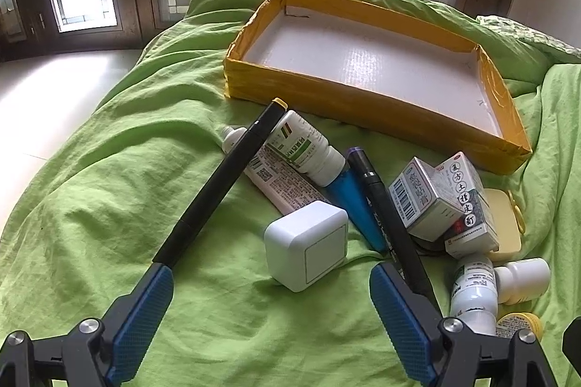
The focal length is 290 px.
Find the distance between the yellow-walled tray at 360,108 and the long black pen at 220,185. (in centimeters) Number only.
13.4

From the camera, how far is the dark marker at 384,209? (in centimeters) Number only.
17.8

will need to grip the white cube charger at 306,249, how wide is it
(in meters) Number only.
0.055

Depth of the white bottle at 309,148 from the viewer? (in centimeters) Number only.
20.0

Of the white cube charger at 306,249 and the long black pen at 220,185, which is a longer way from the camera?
long black pen

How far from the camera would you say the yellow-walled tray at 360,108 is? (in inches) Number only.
8.9

